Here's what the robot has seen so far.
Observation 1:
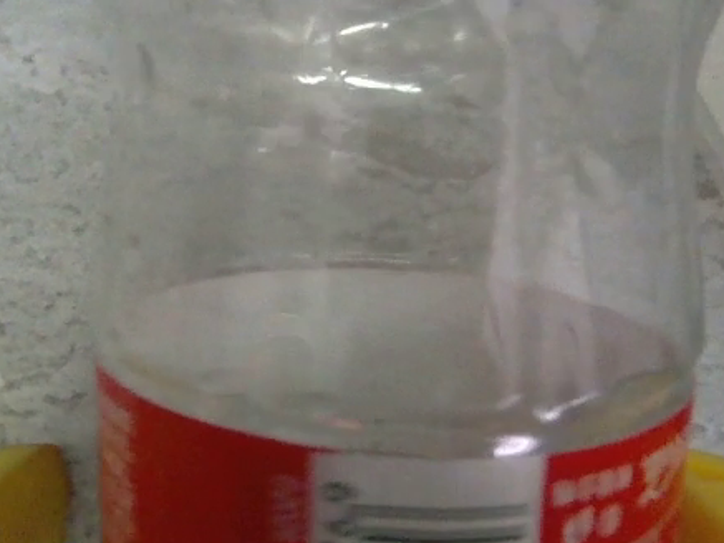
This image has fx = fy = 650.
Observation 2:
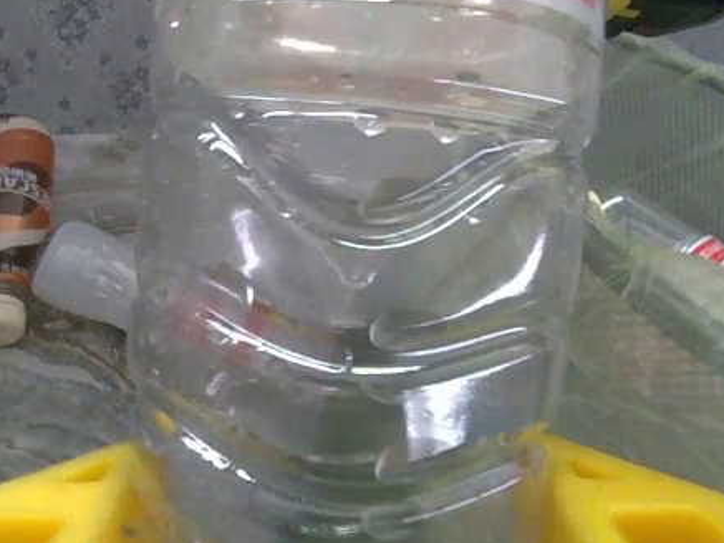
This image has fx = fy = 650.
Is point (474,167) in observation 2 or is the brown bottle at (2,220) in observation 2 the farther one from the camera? The brown bottle at (2,220) in observation 2.
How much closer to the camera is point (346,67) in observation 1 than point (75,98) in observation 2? 17.9 inches.
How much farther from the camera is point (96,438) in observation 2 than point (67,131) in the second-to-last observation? 11.3 inches.
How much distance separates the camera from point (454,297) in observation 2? Around 2.9 inches.
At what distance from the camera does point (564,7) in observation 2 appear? Around 3.0 inches.
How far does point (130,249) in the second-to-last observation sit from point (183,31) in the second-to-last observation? Around 1.2 inches.
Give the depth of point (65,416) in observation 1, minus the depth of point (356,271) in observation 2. 0.8 inches.
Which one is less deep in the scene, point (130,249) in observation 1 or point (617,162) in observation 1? Point (130,249) in observation 1.
